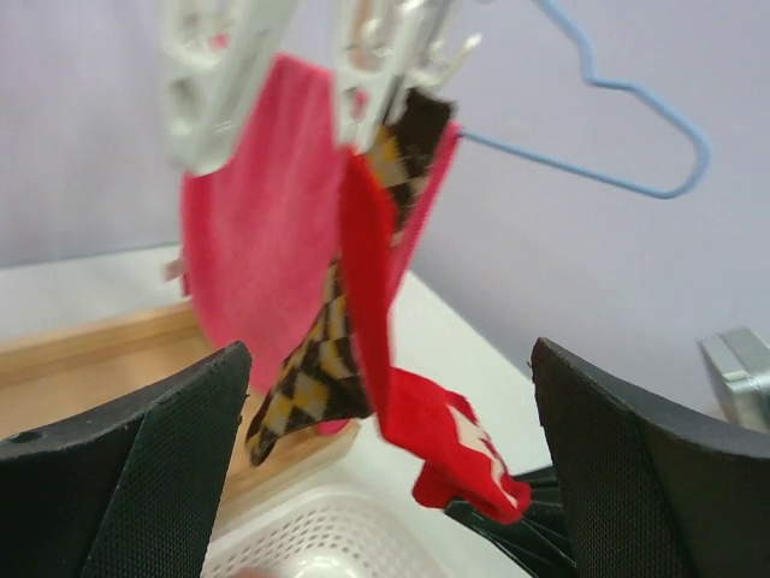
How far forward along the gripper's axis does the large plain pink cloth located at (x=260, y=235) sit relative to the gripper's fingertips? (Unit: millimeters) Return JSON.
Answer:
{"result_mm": 229}
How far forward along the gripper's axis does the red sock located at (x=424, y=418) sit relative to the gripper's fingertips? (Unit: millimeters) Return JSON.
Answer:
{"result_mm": 11}
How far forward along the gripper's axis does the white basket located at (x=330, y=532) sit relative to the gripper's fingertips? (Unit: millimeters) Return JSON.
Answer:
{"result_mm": 18}
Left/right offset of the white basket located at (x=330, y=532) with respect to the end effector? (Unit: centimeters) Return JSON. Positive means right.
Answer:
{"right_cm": -5}
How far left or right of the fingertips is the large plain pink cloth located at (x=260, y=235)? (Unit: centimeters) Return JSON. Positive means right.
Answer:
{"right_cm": -12}
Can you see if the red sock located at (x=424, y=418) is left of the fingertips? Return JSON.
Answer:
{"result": false}
